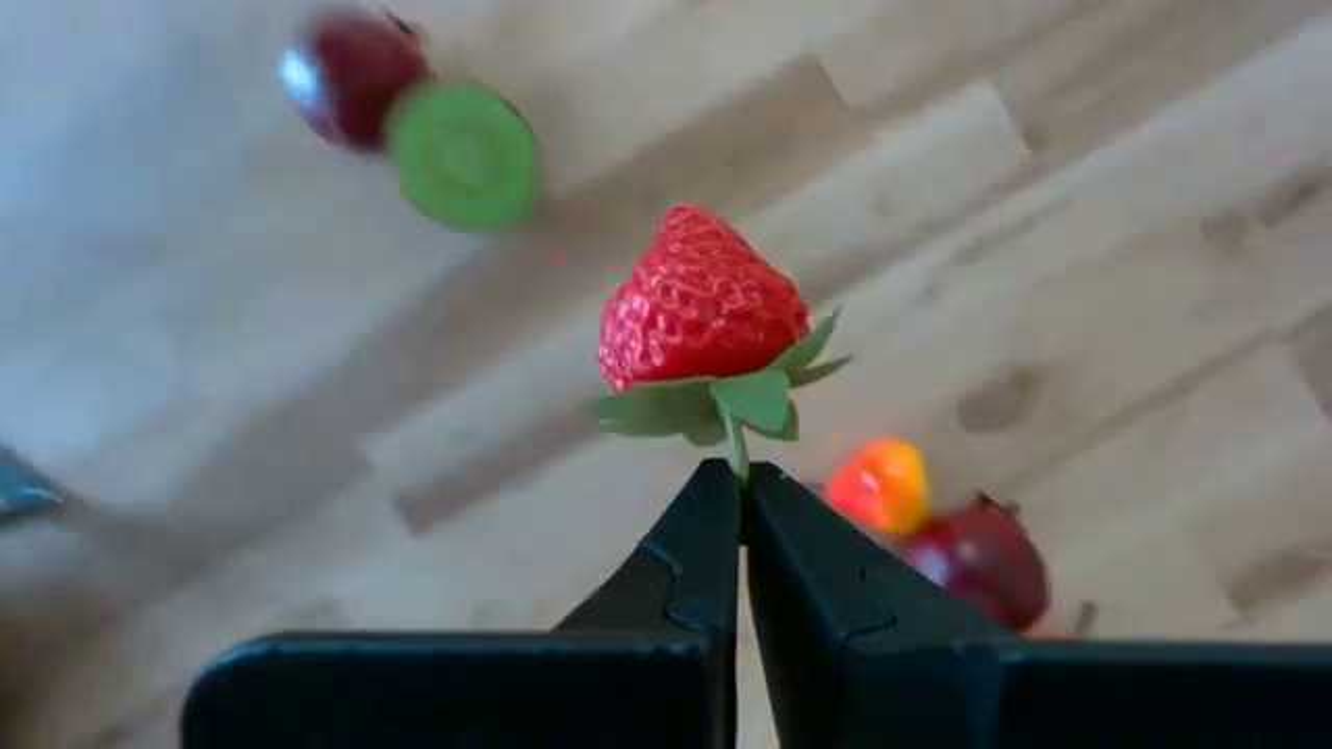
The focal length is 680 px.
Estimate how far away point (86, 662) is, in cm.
26.7
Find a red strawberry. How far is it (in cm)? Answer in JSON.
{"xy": [704, 315], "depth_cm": 9.5}
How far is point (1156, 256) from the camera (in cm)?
24.7
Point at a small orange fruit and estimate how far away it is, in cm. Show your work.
Position in the image: (877, 492)
Edges: (848, 463), (929, 507)
Apparent size = √((929 - 848)² + (507 - 463)²) = 92 px
Actual size ≈ 3.0 cm
Distance from the camera = focal length × actual size / apparent size = 680 × 3.0 / 92 = 22.2 cm
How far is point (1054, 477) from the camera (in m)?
0.25
